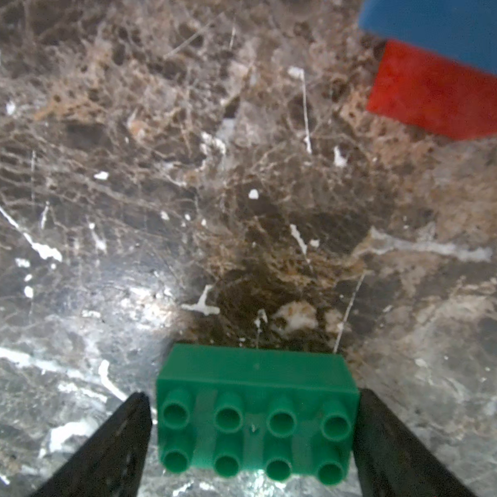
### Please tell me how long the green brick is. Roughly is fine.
6cm

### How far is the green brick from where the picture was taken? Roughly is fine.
9cm

